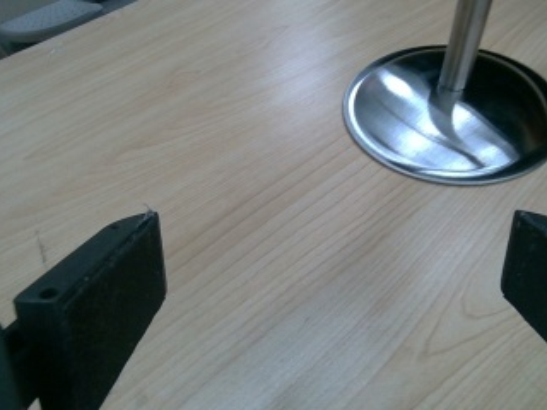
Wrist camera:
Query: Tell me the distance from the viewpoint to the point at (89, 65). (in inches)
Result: 14.5 inches.
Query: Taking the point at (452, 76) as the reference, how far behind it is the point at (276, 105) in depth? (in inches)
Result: 2.2 inches.
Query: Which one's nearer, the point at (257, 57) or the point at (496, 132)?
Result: The point at (496, 132).
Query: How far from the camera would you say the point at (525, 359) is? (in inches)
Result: 6.2 inches.
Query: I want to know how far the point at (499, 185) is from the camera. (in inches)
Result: 8.4 inches.
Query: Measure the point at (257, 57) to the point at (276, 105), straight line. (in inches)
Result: 2.8 inches.
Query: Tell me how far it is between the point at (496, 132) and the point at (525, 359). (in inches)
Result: 5.5 inches.
